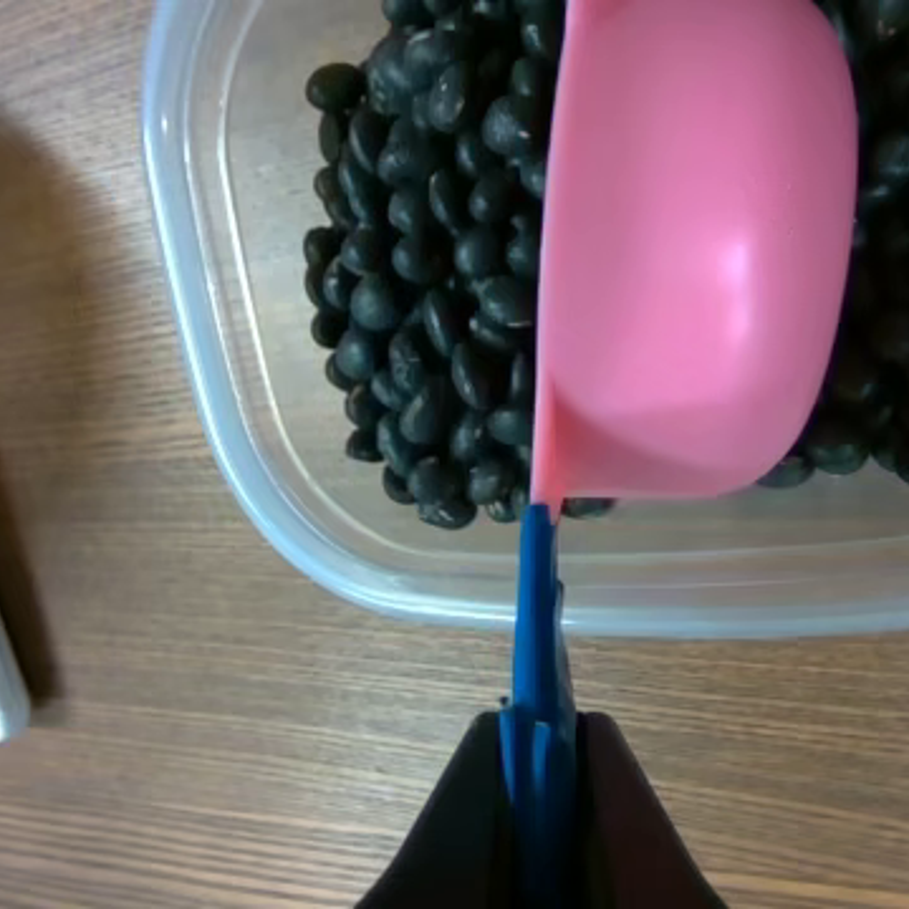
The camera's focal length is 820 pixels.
Question: If the gripper moves 4.9 cm in the direction it points, is it still short of the bowl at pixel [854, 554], or not? Write 1 for yes and 0 for no.
Answer: 1

Question: Is the pink scoop sitting left or right of the fingertips?
Answer: Right

Question: So is the bowl left of the fingers, or right of them?
Answer: Right

Question: What is the depth gap between the gripper fingertips and the pink scoop, along the approach direction only, in centimetres?
Answer: 3.4 cm

